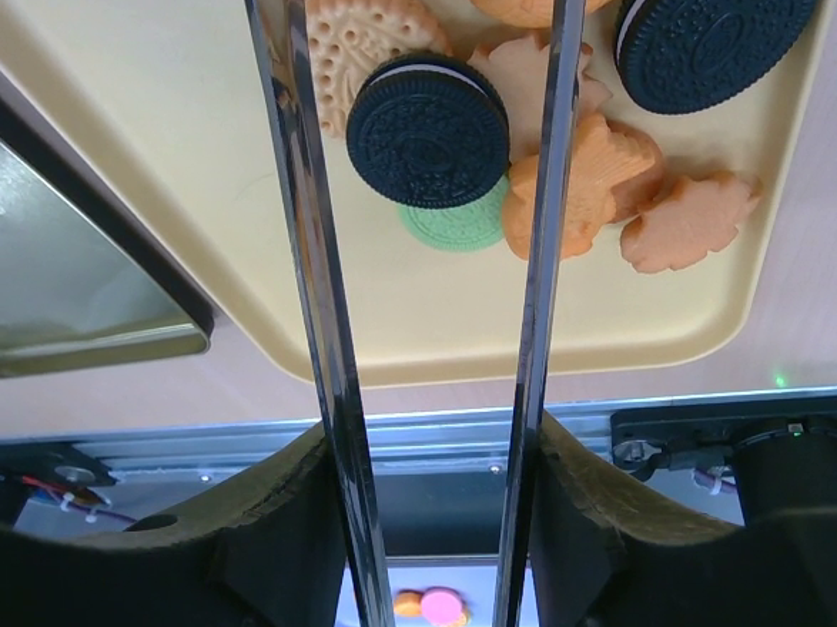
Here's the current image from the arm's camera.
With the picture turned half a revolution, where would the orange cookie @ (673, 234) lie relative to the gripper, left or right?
left
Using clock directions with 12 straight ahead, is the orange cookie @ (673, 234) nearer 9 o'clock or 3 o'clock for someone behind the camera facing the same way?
3 o'clock
